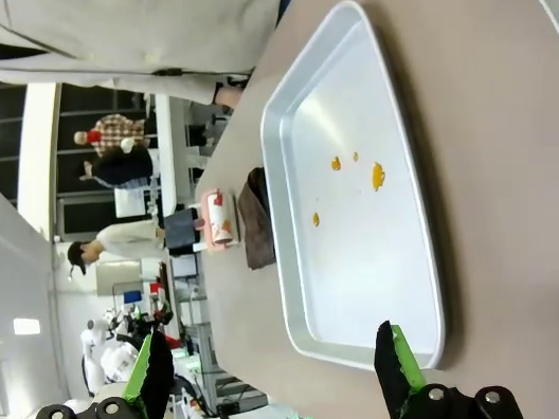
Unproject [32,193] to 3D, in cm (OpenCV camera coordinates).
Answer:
(-384.1, -28.5, 516.2)

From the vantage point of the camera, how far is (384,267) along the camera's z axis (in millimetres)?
362

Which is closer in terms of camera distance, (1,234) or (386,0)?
(386,0)

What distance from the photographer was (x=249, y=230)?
0.705m

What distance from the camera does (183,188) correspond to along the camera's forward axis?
7.028 feet

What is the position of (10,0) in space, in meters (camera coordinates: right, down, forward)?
(-0.465, -0.375, 0.485)

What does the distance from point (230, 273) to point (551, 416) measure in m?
0.798

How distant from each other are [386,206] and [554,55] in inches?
8.29

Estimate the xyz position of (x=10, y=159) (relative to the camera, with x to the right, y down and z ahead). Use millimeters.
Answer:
(-4314, -851, 5115)

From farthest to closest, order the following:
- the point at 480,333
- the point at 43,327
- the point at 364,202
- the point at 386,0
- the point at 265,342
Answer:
the point at 43,327
the point at 265,342
the point at 364,202
the point at 386,0
the point at 480,333

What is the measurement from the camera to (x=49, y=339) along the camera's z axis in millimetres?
4620

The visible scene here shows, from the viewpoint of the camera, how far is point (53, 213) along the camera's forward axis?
530.1 centimetres

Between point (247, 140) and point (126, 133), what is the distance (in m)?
3.790

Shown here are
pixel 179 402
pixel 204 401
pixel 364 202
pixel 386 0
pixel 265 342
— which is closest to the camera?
pixel 386 0

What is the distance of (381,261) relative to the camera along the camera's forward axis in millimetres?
366

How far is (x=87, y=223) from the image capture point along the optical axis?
5.538 metres

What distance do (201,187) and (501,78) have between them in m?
1.047

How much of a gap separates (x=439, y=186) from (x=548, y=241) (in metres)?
0.106

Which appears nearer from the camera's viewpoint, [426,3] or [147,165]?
[426,3]

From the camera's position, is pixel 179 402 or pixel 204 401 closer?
pixel 204 401

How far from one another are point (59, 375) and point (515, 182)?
19.506 feet

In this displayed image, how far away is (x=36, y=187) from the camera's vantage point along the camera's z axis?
5.222 m

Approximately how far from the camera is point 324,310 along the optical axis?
47.8cm
